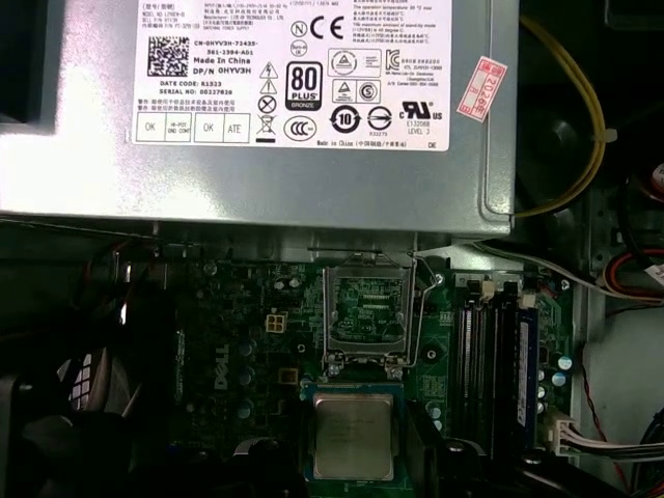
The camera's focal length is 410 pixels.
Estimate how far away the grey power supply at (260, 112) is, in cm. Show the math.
True size: about 11.3 cm
Endpoints: (57, 108), (516, 118)
Size in pixels = sqrt((516 - 57)^2 + (118 - 108)^2) = 459 px
Distance from the camera = focal length * true size / size in pixels = 410 * 11.3 / 459 = 10.1 cm
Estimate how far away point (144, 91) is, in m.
0.101
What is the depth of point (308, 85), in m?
0.099
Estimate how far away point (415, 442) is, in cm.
12.3
